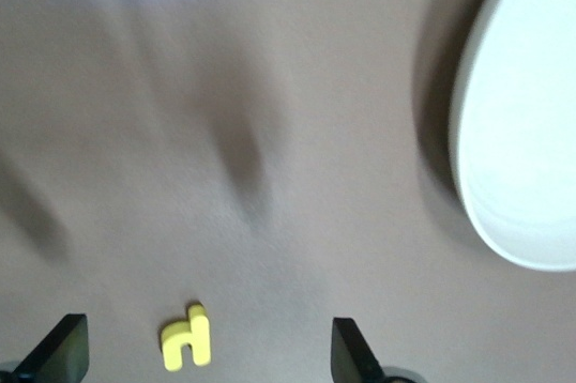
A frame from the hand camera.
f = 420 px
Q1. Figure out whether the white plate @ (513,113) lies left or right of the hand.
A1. Pretty sure it's right.

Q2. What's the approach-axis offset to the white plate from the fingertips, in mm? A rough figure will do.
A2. About 34 millimeters along the axis.

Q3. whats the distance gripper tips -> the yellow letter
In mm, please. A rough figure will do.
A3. Around 38 millimeters to the yellow letter.

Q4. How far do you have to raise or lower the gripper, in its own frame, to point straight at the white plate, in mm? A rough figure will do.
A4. That's 90 millimeters up, gripper frame.

